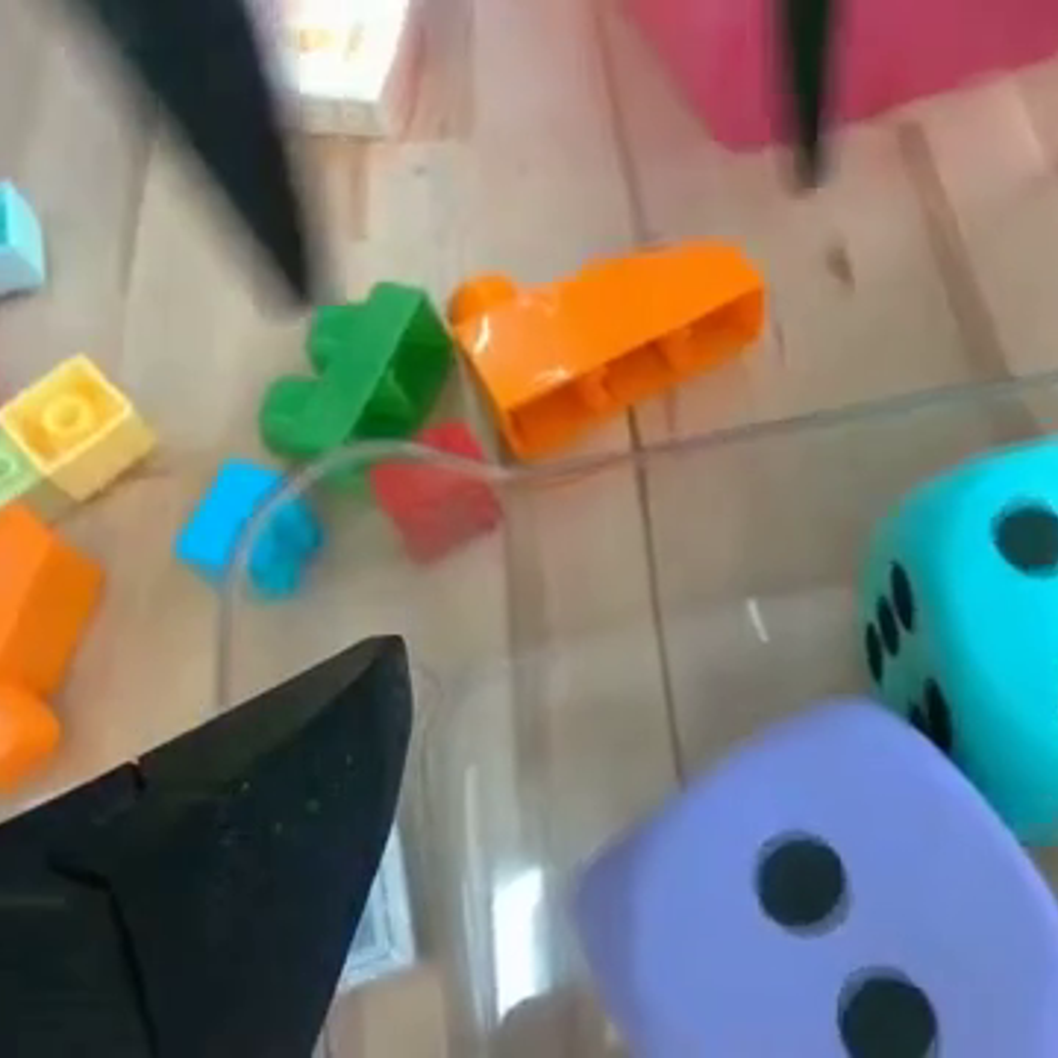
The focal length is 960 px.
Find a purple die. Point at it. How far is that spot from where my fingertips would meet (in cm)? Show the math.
Where the fingertips would meet: at (765, 688), depth ≈ 10.9 cm
Purple die: at (815, 912), depth ≈ 17.5 cm
Forward = object depth - fingertip depth = 17.5 - 10.9 = 6.6 cm
Right of the fingertips ≈ 1.6 cm
Down from the fingertips ≈ 5.2 cm
Total distance = √(forward² + right² + down²) = √(6.6² + 1.6² + 5.2²) = 8.6 cm
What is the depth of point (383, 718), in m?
0.097
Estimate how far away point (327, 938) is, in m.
0.086
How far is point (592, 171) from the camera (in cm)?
37.1
